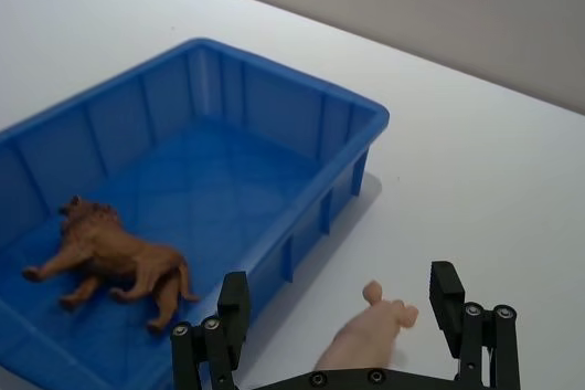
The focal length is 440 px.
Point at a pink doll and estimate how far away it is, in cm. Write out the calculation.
Pixel: (364, 337)
Edges: (345, 325), (392, 355)
Size in pixels = √((392 - 345)² + (355 - 325)²) = 56 px
True size ≈ 2.7 cm
Depth = focal length × true size / size in pixels = 440 × 2.7 / 56 = 21.2 cm
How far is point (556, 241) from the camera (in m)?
0.33
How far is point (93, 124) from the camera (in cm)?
28.9
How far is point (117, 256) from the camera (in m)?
0.24
